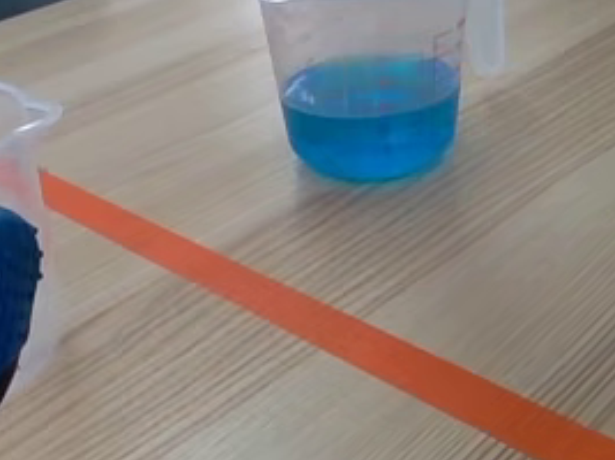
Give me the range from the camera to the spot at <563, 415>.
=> Somewhere near 26.3 centimeters.
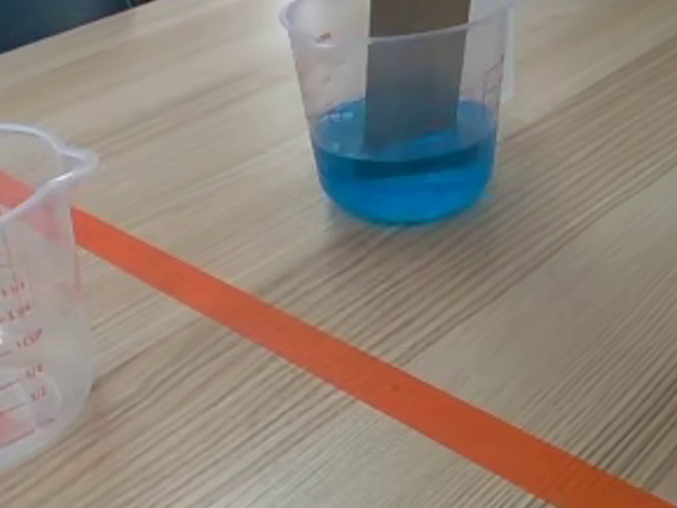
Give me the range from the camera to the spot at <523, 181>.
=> Somewhere near 42.1 centimeters.
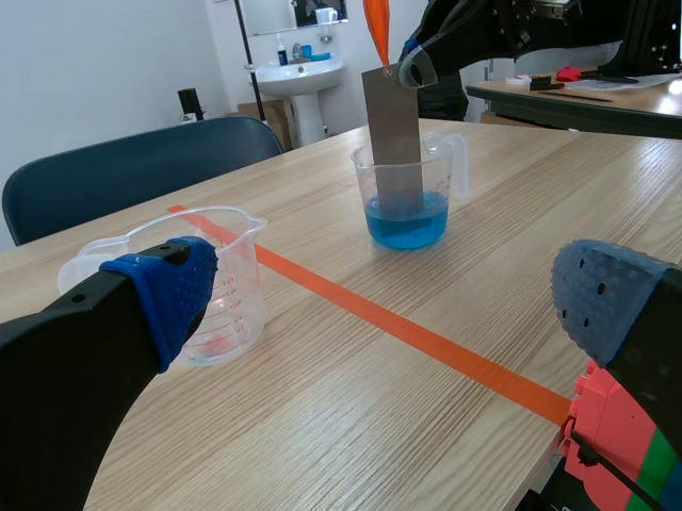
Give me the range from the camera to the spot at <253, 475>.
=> Somewhere near 21.1 centimeters.
